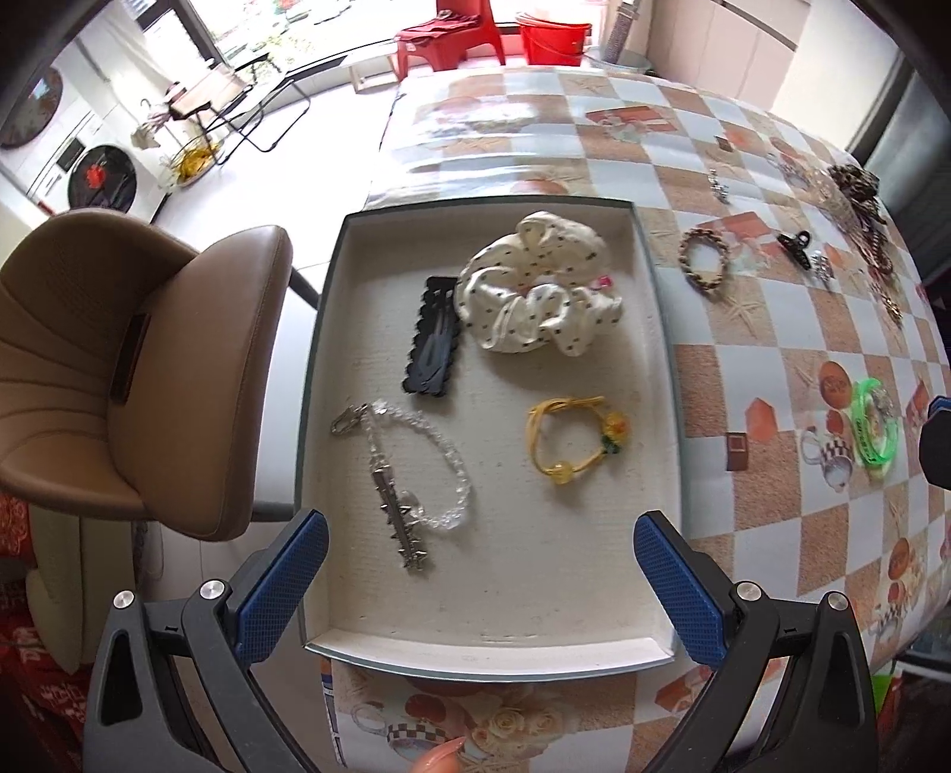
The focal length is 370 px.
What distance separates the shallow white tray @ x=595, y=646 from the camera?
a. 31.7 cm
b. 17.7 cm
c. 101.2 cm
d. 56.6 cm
b. 17.7 cm

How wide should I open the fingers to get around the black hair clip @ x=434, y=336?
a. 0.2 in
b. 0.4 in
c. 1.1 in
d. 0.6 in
c. 1.1 in

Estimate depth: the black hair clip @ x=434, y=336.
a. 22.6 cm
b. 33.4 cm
a. 22.6 cm

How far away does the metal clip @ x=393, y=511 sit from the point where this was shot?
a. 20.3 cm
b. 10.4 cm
a. 20.3 cm

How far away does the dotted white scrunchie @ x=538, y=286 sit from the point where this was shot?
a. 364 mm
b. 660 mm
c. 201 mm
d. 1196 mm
c. 201 mm

